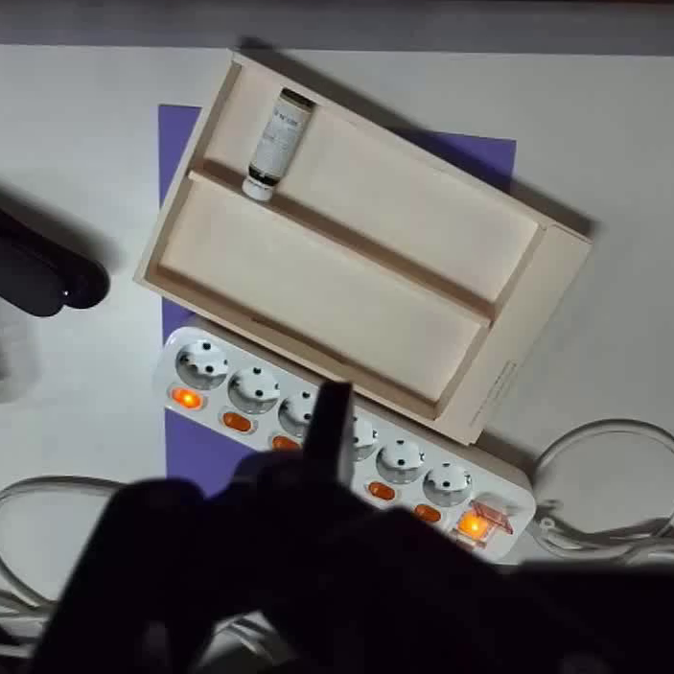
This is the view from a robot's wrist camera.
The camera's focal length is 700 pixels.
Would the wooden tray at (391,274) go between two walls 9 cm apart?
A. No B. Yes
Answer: A.
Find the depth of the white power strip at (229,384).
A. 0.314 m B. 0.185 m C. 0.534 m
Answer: C.
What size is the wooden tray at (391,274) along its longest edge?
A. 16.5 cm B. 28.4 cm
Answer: B.
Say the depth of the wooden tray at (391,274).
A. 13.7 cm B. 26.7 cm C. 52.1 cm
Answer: C.
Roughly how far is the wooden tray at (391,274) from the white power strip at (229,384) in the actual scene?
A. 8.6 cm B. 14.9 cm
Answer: B.
